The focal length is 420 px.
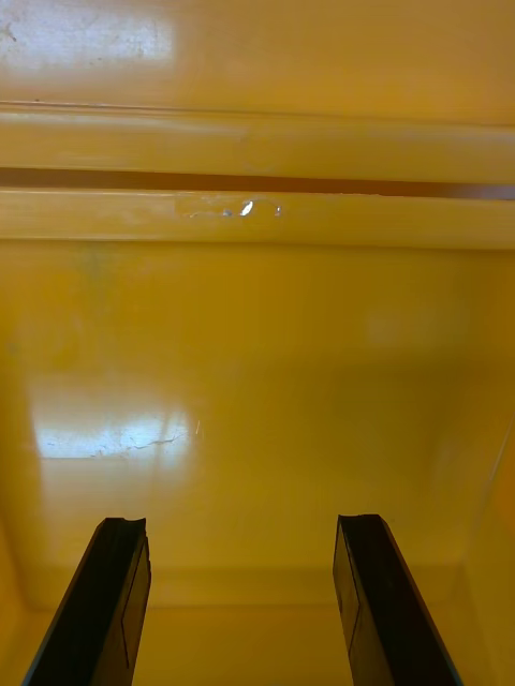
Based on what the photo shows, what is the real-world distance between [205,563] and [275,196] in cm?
24.6

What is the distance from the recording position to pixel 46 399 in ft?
0.725

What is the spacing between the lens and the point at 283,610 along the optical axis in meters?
0.292

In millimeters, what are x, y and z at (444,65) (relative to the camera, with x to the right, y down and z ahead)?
(78, -106, 165)

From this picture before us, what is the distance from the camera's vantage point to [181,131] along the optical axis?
11.4 cm

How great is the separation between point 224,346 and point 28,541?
0.183m

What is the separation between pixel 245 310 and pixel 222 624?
224mm

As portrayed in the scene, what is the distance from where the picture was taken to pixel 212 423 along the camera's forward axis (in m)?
0.230

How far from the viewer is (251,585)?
11.13 inches

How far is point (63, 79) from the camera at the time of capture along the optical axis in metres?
0.163

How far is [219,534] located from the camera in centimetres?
26.3

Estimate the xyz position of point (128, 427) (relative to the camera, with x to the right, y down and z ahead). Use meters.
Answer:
(-0.065, 0.051, 0.229)

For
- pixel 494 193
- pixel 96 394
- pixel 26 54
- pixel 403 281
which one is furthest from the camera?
pixel 96 394

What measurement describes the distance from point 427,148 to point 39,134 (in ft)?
0.349

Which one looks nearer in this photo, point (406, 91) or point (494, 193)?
point (494, 193)

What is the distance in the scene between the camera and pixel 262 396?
223 millimetres

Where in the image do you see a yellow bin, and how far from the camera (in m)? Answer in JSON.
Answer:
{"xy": [259, 353], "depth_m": 0.213}

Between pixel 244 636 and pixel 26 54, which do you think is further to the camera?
pixel 244 636
